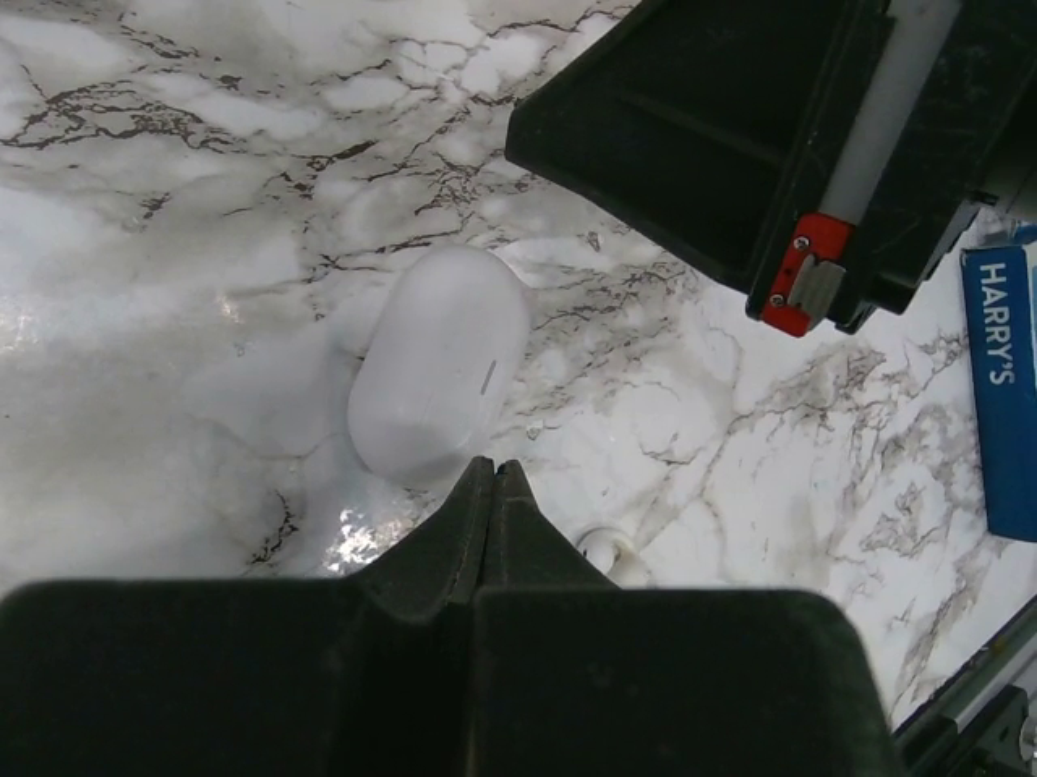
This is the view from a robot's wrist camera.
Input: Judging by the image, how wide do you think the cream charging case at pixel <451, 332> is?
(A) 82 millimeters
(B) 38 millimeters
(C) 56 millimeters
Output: B
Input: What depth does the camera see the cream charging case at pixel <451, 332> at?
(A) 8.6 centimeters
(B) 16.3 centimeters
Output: B
